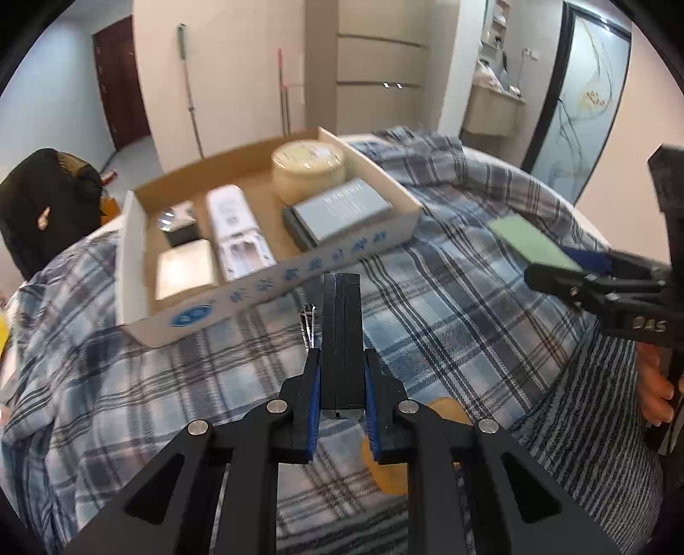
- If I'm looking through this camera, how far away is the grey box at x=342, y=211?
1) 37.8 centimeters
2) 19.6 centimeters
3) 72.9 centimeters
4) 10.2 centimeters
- 2)
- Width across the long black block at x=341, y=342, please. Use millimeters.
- 17 millimeters.
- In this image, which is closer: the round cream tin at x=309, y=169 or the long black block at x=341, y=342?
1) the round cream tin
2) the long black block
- 2)
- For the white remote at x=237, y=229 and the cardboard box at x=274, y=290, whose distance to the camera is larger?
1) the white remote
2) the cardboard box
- 1)
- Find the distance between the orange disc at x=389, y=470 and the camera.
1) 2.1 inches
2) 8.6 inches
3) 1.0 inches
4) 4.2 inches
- 4)
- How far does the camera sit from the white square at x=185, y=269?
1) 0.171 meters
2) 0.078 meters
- 1)
